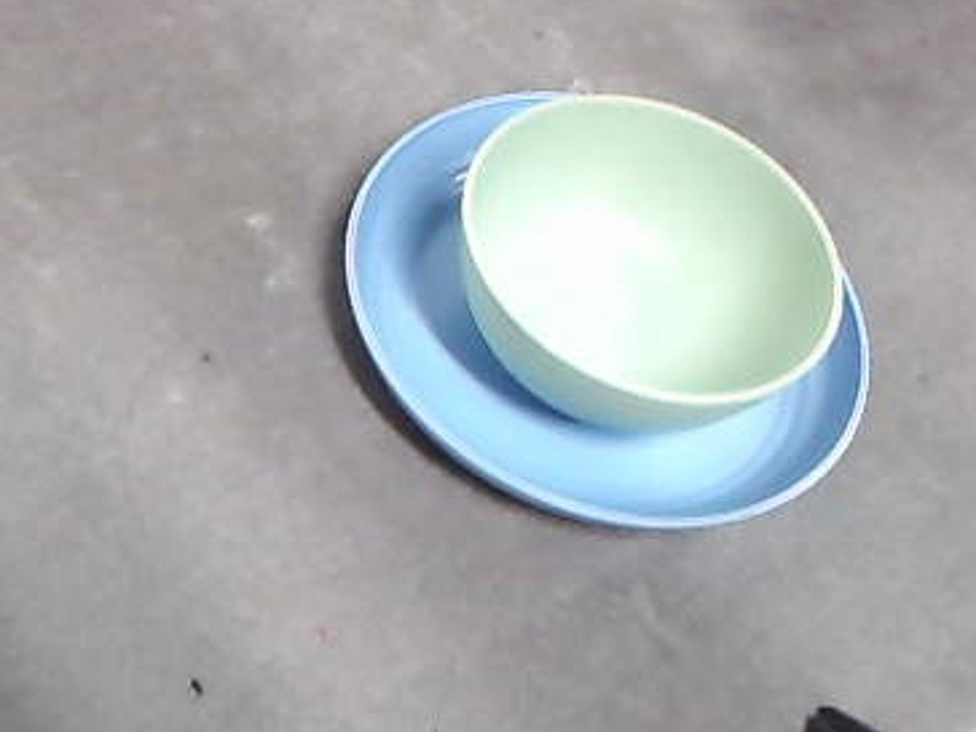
Does the green bowl stretch wider than 6 cm? Yes or no?
Yes.
How far from the camera would you say the green bowl is? A rough figure will do.
48 cm from the camera.
Distance of the blue plate from the lens? A rough figure will do.
About 44 cm.
